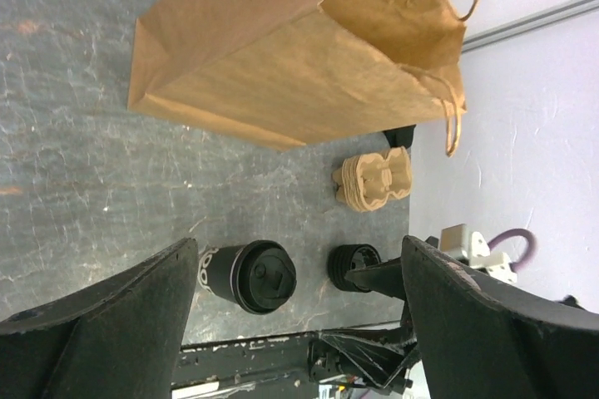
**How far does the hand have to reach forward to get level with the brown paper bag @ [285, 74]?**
20.5 centimetres

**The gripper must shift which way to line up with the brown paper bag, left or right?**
Left

